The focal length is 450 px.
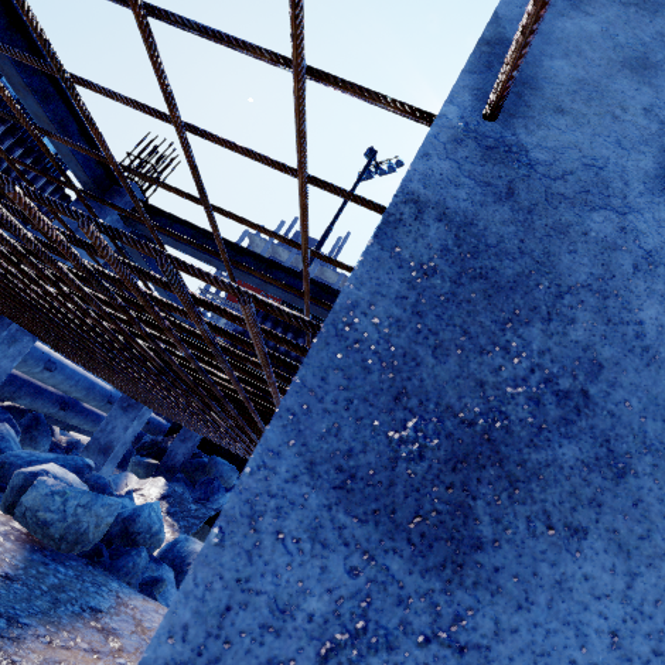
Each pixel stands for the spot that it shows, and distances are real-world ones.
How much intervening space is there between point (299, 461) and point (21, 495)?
6209 mm

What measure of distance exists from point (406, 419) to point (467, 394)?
0.34ft

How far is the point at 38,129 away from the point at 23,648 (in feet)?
10.5

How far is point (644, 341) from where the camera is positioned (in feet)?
2.43

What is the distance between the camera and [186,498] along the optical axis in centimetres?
1357

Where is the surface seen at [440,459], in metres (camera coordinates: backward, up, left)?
(-0.67, -0.18, -0.16)

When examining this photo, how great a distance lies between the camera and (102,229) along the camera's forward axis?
122 cm

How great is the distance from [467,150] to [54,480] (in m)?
5.87

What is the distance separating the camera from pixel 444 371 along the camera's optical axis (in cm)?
71

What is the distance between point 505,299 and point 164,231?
2.10m

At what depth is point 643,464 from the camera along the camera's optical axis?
671 mm

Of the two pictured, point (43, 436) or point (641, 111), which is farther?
point (43, 436)

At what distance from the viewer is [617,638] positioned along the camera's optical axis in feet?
1.95

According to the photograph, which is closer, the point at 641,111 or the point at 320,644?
the point at 320,644

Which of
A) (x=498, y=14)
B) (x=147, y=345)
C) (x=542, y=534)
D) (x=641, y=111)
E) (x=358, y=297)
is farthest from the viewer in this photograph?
(x=147, y=345)

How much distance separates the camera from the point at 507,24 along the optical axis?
1027 mm

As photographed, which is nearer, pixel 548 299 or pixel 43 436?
pixel 548 299

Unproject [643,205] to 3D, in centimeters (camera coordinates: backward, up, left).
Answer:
(-84, 25, -61)

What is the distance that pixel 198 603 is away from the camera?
1.96 ft

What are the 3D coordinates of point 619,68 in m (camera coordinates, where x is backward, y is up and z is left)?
(-0.99, 0.62, -0.67)

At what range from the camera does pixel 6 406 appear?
1170cm

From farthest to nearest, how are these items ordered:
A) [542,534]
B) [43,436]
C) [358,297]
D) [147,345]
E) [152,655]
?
[43,436] > [147,345] > [358,297] > [542,534] > [152,655]

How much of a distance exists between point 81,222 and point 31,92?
509cm
